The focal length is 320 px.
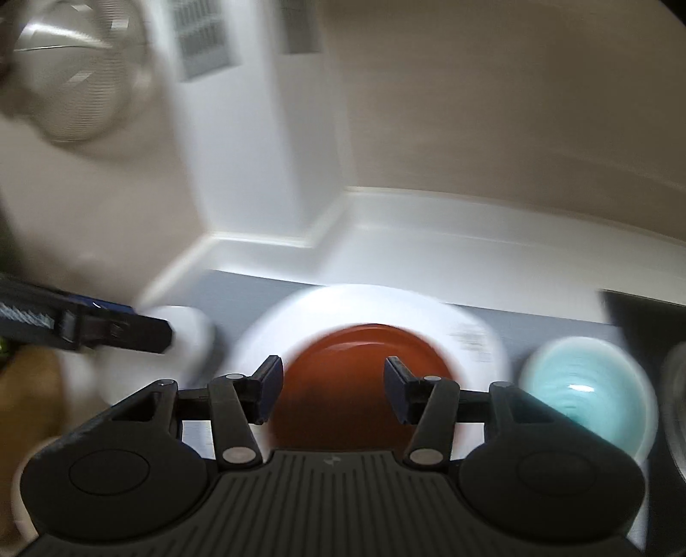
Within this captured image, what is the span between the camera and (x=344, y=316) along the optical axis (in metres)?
0.291

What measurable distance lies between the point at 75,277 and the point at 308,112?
29.6cm

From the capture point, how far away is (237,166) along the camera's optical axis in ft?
1.053

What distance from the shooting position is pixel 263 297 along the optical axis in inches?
13.77

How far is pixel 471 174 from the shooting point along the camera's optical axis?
0.365 m

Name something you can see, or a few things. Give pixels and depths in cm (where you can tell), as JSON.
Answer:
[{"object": "white counter", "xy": [429, 257], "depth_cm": 38.1}, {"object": "large white plate", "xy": [373, 309], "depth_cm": 28.9}, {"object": "turquoise bowl", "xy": [588, 399], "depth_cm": 19.0}, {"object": "brown plate", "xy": [365, 377]}]

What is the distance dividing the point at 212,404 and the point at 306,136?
31.0cm

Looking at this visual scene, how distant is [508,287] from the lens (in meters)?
0.322

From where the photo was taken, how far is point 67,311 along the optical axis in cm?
13.7

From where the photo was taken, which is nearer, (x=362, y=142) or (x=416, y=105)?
(x=416, y=105)

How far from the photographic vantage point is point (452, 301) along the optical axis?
319 mm

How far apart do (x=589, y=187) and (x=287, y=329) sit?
0.401 m

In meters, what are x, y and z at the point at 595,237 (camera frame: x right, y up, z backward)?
(0.342, 0.067, -0.319)

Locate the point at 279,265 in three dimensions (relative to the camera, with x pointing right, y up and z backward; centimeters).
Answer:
(-7.0, 2.7, -37.7)

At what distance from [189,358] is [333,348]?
12.2 cm

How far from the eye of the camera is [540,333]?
262mm

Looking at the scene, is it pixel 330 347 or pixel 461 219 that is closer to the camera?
pixel 330 347

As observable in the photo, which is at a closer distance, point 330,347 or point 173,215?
point 330,347
